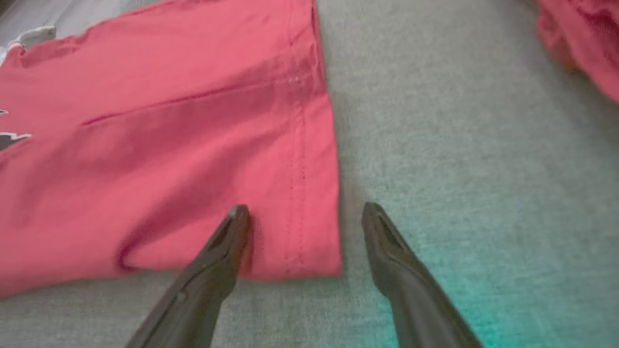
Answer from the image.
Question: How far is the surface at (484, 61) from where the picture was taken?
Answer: 5.1 inches

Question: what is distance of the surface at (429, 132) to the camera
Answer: 4.5 inches

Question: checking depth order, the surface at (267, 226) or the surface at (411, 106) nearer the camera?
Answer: the surface at (267, 226)

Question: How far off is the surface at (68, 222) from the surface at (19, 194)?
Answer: 1.3 inches

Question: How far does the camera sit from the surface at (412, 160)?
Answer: 4.3 inches

